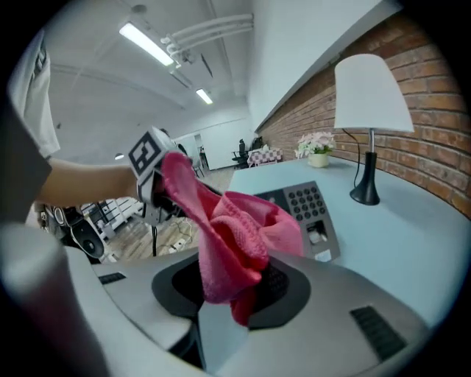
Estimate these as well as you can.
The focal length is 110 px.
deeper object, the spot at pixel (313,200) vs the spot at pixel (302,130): The spot at pixel (302,130).
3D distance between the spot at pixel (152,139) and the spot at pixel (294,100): 57.1 inches.
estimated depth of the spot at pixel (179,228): 63.2 inches.
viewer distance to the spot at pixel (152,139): 4.9 inches.
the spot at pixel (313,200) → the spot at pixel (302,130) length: 48.7 inches.
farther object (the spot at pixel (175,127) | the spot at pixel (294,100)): The spot at pixel (175,127).
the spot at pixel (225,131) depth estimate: 161.5 inches.
